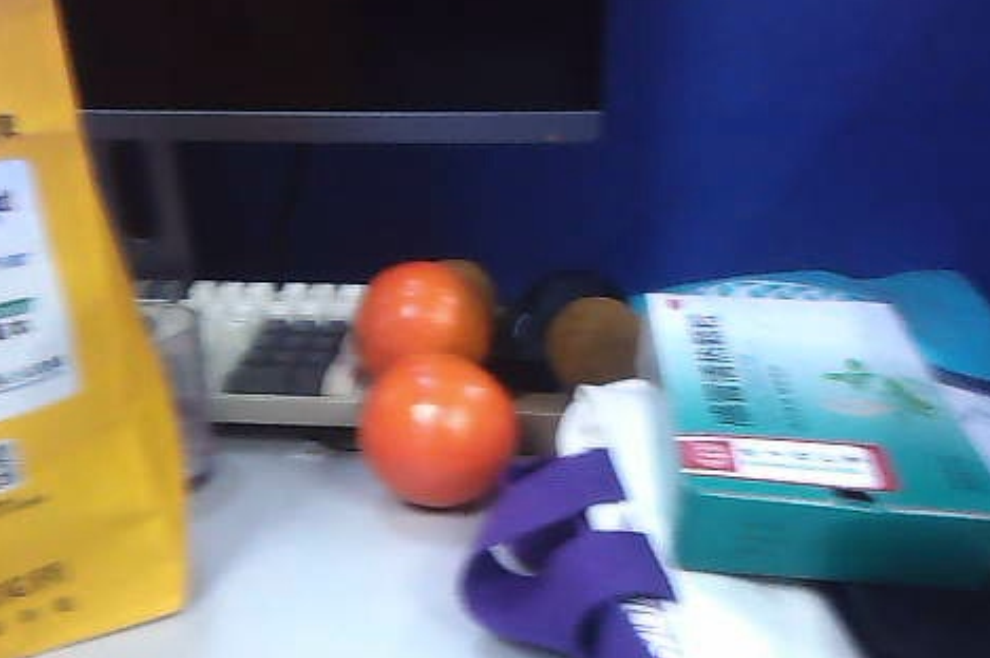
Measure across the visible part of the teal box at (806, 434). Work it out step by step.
True size ~ 10.8 cm
Endpoints: (670, 437), (965, 432)
Size in pixels = sqrt((965 - 670)**2 + (437 - 432)**2) = 295 px
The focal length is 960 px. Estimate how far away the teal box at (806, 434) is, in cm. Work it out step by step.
Distance = focal length * true size / size in pixels = 960 * 10.8 / 295 = 35.1 cm
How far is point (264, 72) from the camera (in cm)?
50.8
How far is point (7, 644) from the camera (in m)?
0.38
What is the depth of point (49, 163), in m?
0.32
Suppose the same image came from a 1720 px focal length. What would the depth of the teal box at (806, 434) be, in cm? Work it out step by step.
Distance = focal length * true size / size in pixels = 1720 * 10.8 / 295 = 63.0 cm
